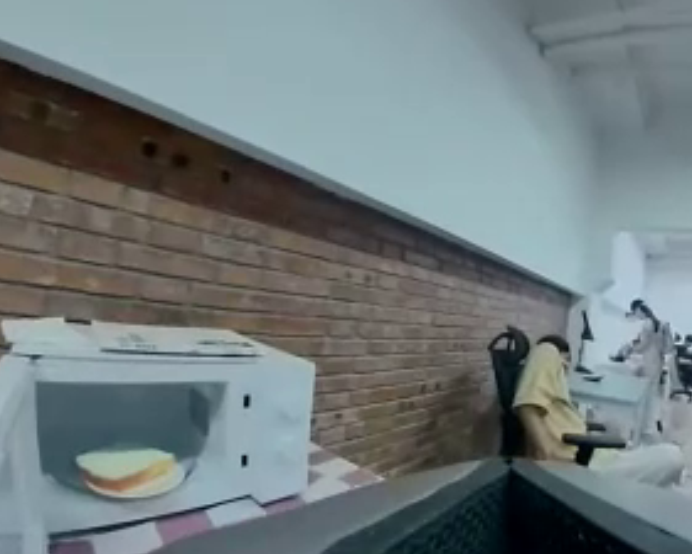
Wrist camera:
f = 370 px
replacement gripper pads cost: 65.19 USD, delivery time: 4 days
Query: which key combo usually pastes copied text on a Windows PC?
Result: Ctrl+V
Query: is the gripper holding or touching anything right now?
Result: No, it doesn't appear to be holding or touching anything.
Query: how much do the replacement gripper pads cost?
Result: 65.19 USD
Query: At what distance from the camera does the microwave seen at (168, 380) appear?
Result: Maybe 0.56 meters.
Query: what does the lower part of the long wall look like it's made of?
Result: Brick
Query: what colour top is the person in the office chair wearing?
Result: Yellow
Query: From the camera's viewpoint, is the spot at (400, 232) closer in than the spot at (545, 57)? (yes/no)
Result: yes
